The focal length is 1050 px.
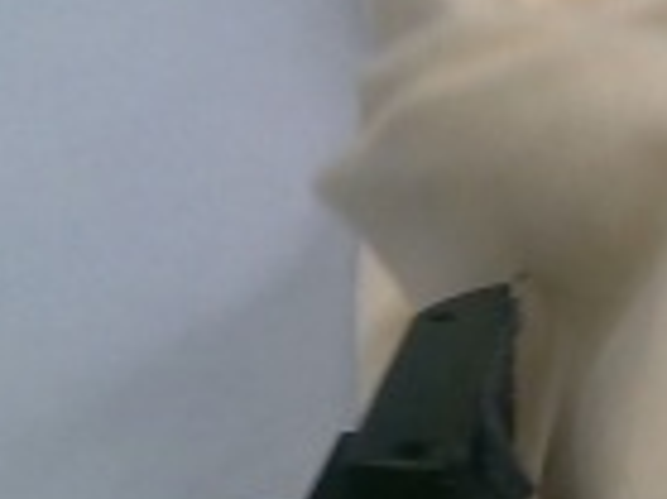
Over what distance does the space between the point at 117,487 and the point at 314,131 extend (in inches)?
3.25

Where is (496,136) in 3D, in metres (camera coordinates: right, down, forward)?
(0.019, -0.013, 0.120)

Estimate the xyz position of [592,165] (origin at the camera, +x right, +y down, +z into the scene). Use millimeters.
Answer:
(29, -10, 117)

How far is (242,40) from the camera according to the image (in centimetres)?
23.6

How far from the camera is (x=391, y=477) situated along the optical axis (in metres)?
0.076

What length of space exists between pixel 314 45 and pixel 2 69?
61mm

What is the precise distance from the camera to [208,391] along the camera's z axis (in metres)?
0.176

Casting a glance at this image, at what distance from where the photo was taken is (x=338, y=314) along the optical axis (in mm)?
184

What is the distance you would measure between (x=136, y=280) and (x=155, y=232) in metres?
0.012

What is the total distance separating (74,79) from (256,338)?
0.076 meters

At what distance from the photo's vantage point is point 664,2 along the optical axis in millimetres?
159

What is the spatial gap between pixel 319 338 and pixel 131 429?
0.107 ft

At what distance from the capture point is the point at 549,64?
4.74 inches

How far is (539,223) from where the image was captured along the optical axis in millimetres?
122

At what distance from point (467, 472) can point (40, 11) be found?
193mm

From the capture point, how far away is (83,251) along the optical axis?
198mm

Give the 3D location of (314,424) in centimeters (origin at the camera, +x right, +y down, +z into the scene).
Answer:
(-0.3, 2.8, 17.0)

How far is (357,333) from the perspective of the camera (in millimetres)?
180
